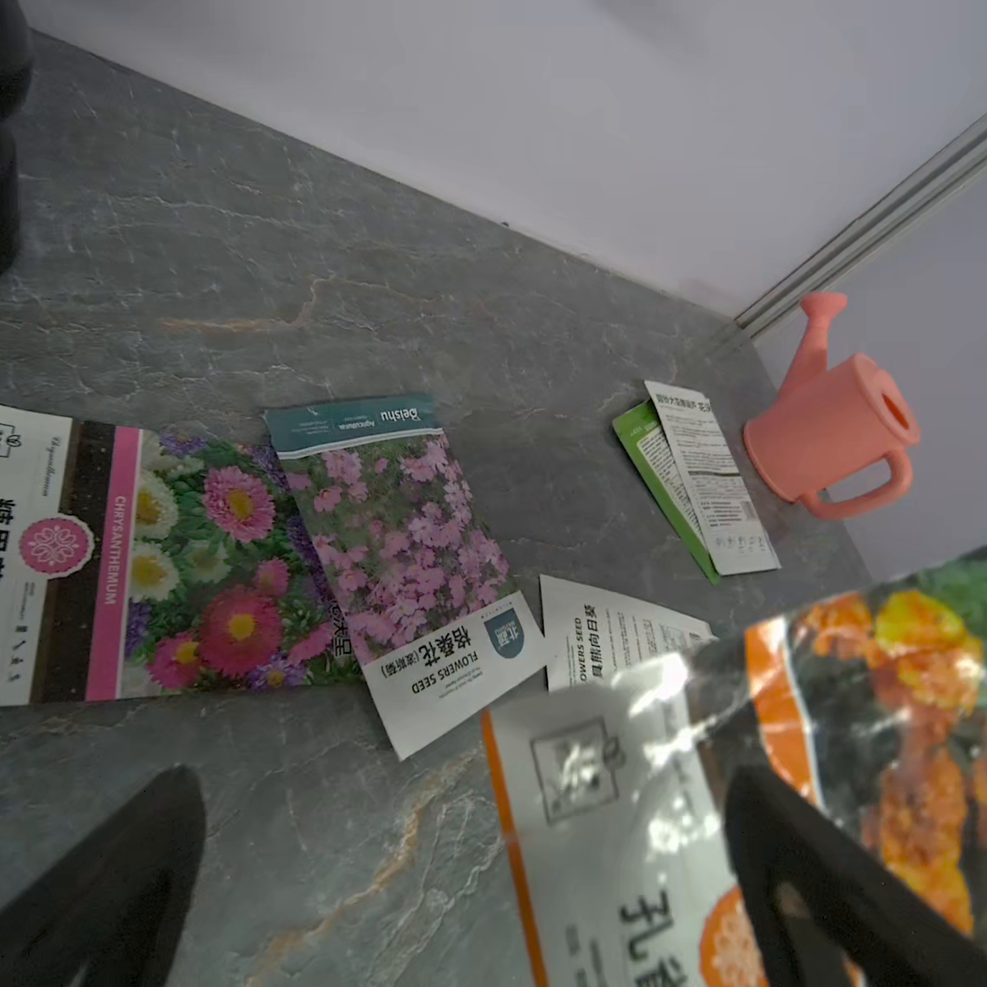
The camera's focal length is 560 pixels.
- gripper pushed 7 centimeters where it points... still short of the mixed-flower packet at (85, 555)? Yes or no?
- Yes
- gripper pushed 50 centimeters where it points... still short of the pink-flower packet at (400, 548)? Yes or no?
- No
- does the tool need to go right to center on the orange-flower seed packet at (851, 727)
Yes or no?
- Yes
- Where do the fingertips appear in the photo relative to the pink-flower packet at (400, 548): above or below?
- Below
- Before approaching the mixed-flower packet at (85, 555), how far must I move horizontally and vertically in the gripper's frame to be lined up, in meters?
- 0.148 meters to the left / 0.035 meters down
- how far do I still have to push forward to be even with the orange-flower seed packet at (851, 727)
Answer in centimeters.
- 2.0 centimeters
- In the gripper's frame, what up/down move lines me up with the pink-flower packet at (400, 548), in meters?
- 0.076 meters down
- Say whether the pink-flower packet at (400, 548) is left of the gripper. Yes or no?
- Yes
